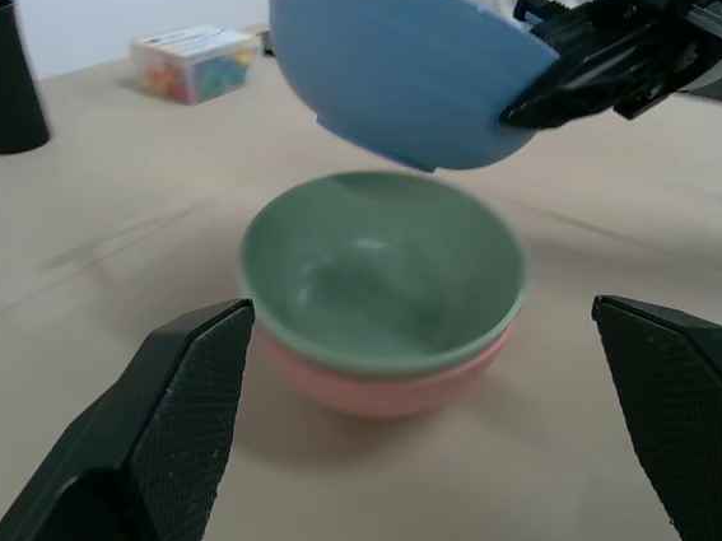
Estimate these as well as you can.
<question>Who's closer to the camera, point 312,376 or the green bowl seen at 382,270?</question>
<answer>point 312,376</answer>
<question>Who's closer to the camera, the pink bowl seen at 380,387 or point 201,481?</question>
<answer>point 201,481</answer>
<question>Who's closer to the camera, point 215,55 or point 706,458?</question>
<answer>point 706,458</answer>
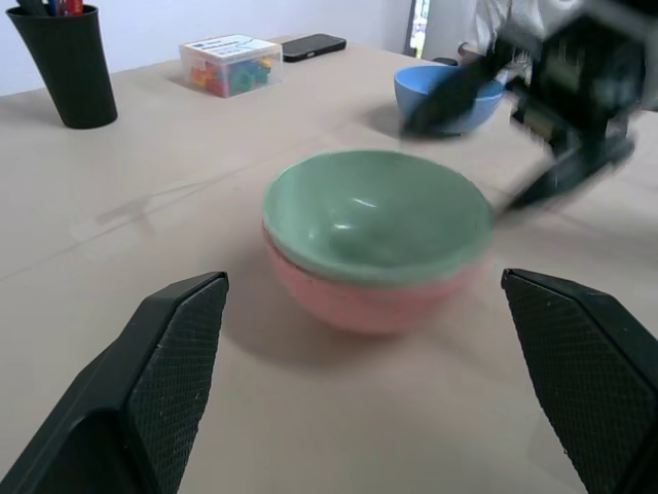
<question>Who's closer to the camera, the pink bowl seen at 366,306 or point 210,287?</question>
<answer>point 210,287</answer>
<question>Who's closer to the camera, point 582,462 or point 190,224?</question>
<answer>point 582,462</answer>
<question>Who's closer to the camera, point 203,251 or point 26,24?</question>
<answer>point 203,251</answer>
